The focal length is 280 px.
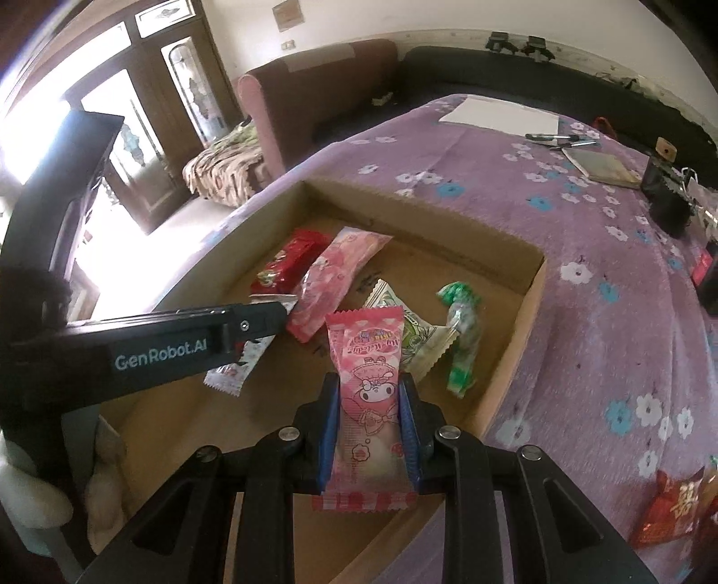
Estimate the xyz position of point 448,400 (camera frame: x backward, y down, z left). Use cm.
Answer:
(-12.8, 4.5, -4.1)

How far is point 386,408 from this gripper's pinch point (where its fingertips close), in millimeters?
23

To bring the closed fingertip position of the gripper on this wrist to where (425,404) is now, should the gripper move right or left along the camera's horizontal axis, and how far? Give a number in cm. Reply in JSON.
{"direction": "right", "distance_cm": 2.1}

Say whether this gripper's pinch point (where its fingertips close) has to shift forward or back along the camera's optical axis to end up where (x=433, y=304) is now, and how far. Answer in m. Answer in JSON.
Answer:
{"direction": "forward", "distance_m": 0.034}

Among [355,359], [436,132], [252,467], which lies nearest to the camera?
[252,467]

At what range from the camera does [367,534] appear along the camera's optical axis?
0.321 feet

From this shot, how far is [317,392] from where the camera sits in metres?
0.14

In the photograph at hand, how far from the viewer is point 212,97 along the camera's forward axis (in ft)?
6.37

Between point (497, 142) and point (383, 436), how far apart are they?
37.3cm

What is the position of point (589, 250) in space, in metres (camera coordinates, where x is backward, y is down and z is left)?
(-0.166, -0.048, -0.182)

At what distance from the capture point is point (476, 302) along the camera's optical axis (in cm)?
15.0

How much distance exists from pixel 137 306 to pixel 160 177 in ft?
4.82

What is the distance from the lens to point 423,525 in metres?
0.07

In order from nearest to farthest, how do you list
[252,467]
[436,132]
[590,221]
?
1. [252,467]
2. [590,221]
3. [436,132]

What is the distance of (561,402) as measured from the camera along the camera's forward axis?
0.12m

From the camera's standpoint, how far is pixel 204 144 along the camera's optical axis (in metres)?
2.20

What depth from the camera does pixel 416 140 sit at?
306 millimetres

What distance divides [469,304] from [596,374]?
9.4 cm

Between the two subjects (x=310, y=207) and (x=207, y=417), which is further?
(x=310, y=207)

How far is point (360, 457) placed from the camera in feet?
0.32

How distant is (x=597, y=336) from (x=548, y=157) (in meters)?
0.27

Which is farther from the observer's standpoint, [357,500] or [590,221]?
[590,221]

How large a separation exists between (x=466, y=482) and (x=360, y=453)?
0.05 m

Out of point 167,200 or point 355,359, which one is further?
point 167,200

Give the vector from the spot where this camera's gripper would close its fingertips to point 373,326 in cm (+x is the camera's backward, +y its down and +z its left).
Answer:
(-0.5, -2.8, -0.2)

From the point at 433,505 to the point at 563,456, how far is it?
0.265 feet

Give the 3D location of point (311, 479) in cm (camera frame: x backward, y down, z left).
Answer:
(-6.4, 4.7, 1.5)
